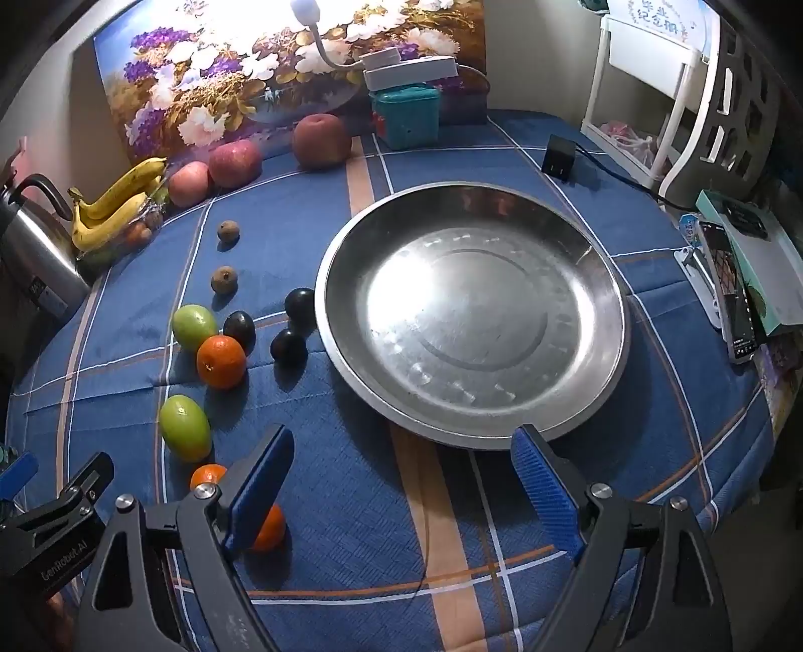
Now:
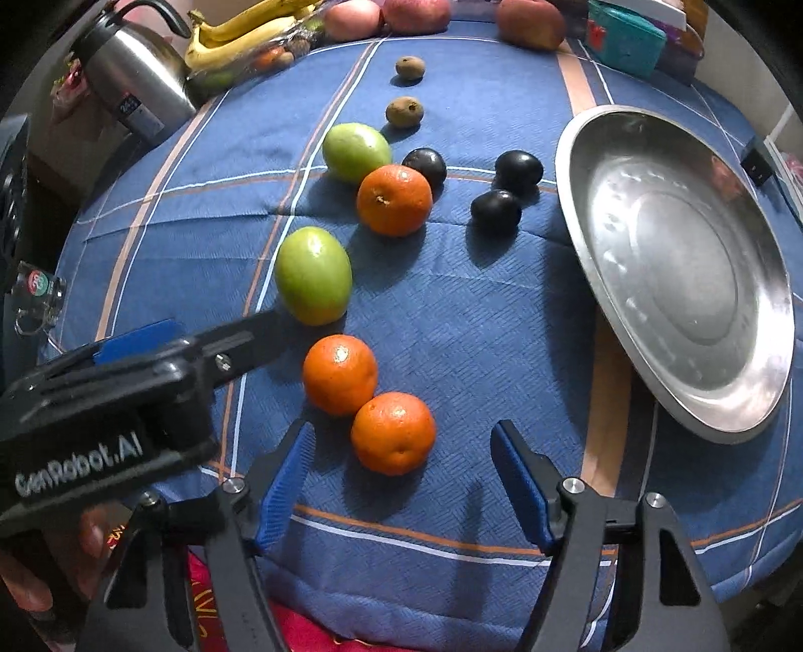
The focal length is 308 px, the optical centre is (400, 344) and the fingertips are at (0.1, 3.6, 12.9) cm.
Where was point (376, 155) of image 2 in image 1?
[204, 329]
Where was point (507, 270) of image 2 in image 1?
[305, 387]
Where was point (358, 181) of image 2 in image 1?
[195, 354]
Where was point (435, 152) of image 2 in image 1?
[243, 313]
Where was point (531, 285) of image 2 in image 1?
[324, 392]
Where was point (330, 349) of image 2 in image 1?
[203, 475]
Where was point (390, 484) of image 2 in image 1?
[272, 559]
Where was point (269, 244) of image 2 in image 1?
[158, 410]
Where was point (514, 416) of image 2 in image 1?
[338, 490]
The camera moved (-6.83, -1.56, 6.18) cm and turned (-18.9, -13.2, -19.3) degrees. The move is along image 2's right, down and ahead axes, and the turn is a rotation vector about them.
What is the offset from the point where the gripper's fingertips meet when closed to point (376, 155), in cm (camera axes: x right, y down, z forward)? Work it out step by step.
Match in image 1: (204, 329)
Lens distortion: too large to triangulate
Estimated depth ≈ 15.1 cm
Right of the camera ≈ -1.3 cm
Down from the camera ≈ -10.8 cm
Offset = (right, down, depth) - fingertips = (-1.3, -10.8, 15.1) - (0.1, 3.6, 12.9) = (-1.4, -14.4, 2.2) cm
Between the fingers? no
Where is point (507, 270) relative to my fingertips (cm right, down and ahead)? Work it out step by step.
Match in image 1: (305, 387)
Lens distortion: too large to triangulate
Estimated depth ≈ 15.1 cm
Right of the camera ≈ 5.6 cm
Down from the camera ≈ -3.9 cm
Offset = (right, down, depth) - fingertips = (5.6, -3.9, 15.1) - (0.1, 3.6, 12.9) = (5.5, -7.5, 2.2) cm
Between the fingers? no
